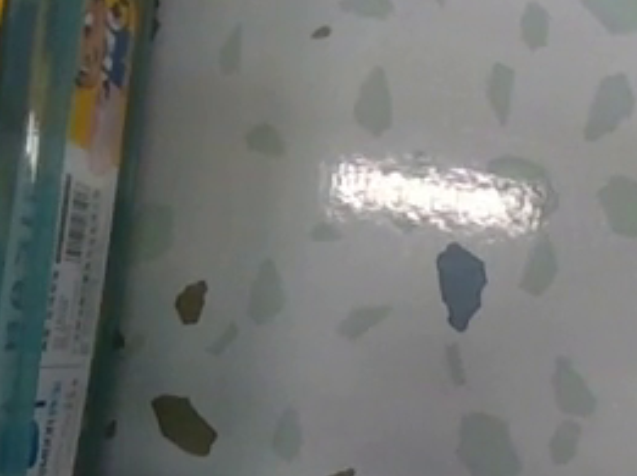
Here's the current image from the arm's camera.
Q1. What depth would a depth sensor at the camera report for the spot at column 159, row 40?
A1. 27.3 centimetres

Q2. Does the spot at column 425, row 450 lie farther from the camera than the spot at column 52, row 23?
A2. yes

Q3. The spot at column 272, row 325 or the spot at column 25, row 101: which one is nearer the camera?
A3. the spot at column 25, row 101

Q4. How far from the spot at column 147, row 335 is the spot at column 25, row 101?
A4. 9.6 centimetres

